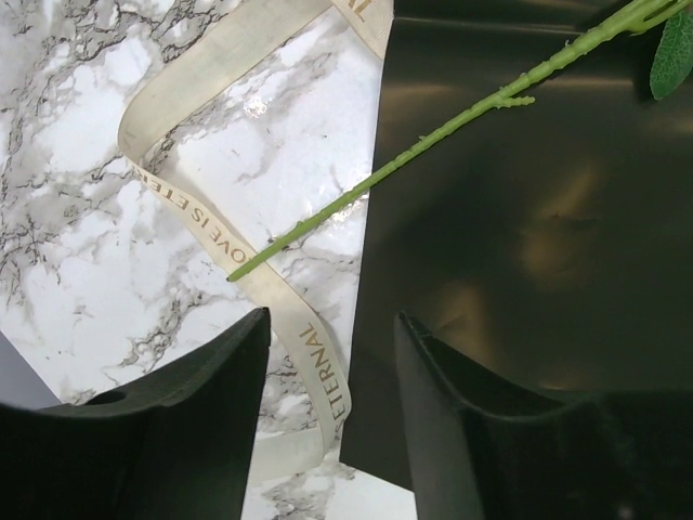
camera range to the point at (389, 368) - 24.5 centimeters
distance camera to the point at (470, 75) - 19.0 centimeters
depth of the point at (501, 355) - 22.2 centimeters
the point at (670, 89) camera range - 16.2 centimeters
